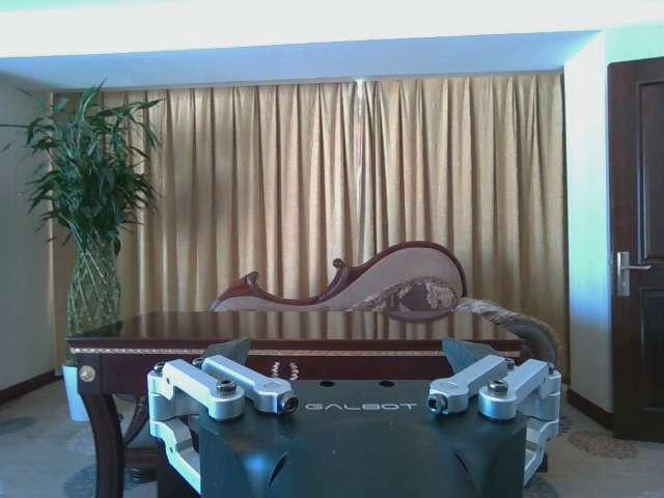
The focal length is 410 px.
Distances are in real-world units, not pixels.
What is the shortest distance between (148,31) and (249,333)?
2.23 m

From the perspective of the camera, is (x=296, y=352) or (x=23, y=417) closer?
(x=296, y=352)

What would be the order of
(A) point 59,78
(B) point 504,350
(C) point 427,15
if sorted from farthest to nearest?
(A) point 59,78
(C) point 427,15
(B) point 504,350

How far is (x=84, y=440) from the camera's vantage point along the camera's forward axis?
223.5 cm

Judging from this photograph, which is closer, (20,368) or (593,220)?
(593,220)

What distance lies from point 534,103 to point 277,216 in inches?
86.00

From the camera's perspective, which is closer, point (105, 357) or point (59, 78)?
point (105, 357)

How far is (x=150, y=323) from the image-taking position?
1290 millimetres

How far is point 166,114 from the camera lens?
3.27 m

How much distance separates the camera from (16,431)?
7.792 feet

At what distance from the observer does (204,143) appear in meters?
3.26

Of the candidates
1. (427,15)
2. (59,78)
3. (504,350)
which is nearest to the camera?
(504,350)

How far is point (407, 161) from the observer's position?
3194 mm

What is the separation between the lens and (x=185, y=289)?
3.28 metres

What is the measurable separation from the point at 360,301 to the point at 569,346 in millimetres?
1683

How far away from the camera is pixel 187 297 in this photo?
328.1 centimetres

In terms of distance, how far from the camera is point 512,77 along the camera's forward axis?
10.305ft

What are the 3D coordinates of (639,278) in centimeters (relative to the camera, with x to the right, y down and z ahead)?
(164.6, 14.2, 212.2)

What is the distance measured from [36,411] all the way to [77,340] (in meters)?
2.18

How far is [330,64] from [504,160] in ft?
4.99

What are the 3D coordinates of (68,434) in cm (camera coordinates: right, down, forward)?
(-149.1, 105.4, 231.7)

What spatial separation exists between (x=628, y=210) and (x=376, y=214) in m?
1.60

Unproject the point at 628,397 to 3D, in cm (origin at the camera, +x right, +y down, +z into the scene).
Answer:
(159.1, 77.5, 213.0)
